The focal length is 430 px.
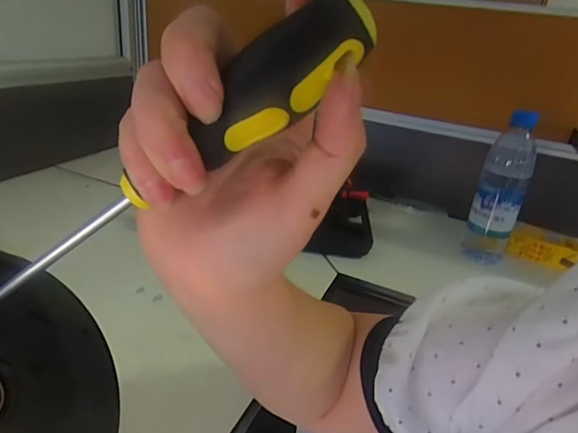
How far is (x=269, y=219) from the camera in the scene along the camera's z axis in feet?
0.52

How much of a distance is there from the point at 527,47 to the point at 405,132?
0.22 meters

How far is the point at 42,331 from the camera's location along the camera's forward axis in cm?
23.9

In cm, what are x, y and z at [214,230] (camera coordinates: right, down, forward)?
(-2.9, 0.5, 16.7)

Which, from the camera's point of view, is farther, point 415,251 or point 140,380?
point 415,251

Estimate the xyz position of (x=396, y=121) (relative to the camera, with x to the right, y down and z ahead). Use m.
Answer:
(0.189, -0.167, 0.756)

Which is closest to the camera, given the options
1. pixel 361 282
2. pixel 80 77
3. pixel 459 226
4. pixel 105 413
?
pixel 105 413

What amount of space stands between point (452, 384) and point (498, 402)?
3.3 cm

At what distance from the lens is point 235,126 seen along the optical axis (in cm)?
14.8

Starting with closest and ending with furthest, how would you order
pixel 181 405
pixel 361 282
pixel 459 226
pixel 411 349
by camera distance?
pixel 411 349 → pixel 181 405 → pixel 361 282 → pixel 459 226

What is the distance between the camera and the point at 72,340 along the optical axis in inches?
9.89

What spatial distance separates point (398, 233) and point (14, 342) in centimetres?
58.3

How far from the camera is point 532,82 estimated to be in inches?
27.60

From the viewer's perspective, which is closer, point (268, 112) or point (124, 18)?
point (268, 112)

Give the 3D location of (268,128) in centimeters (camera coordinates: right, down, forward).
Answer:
(-0.7, -3.1, 15.1)

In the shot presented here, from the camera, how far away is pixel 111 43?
0.94 meters

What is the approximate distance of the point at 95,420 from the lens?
23.7 cm

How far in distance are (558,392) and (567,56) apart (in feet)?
2.15

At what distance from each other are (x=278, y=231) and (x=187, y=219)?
4.0 cm

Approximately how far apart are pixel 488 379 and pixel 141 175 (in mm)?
212

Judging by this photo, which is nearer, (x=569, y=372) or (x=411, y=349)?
(x=569, y=372)

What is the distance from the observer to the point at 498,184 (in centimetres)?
60.1

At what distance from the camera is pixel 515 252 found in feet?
2.19
